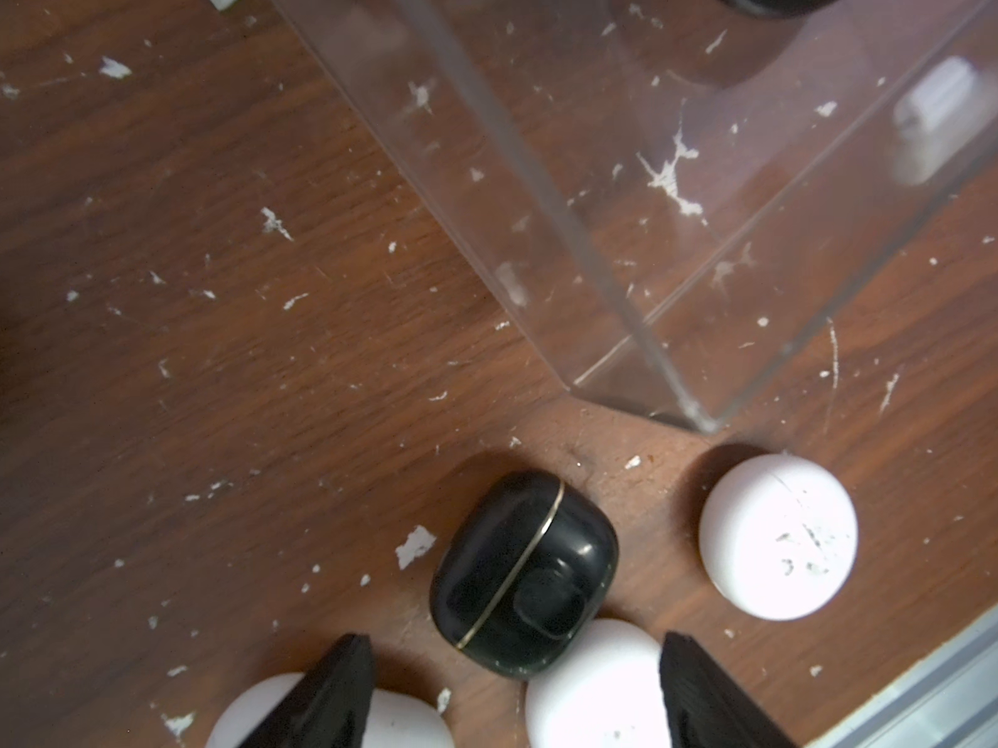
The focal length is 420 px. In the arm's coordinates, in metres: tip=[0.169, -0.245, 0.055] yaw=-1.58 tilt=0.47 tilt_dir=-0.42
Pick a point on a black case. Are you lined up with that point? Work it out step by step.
Black case: at (525, 575)
Going straight down, the gripper lands at: (497, 594)
Offset right in the image ≈ 0.008 m
Offset up in the image ≈ 0.005 m
Image right, in the arm's axes = (cos(yaw), sin(yaw)) = (cos(-1.58), sin(-1.58)) = (-0.009, -1.000)
Image up, in the arm's axes = (-sin(yaw), cos(yaw)) = (1.000, -0.009)
Move = offset right · image right + offset up · image up = 0.008 · (-0.009, -1.000) + 0.005 · (1.000, -0.009) = (0.005, -0.008) m
New position = tip + move = (0.169, -0.245) + (0.005, -0.008) = (0.174, -0.253) m
Distance to move = √(0.005² + (-0.008)²) = 0.009 m
Lined up (within 0.02 m)? 0.009 < 0.02, so yes
